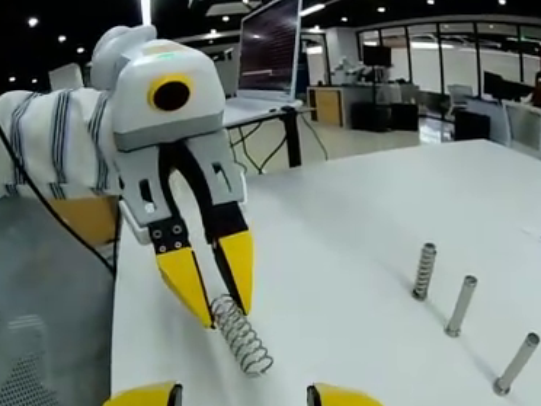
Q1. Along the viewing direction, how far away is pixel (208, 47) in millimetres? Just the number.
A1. 5943

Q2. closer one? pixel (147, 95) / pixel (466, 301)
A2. pixel (147, 95)

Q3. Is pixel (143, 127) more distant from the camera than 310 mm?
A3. no

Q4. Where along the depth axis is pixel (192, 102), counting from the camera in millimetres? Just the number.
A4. 181

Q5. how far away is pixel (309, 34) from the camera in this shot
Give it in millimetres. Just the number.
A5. 5818

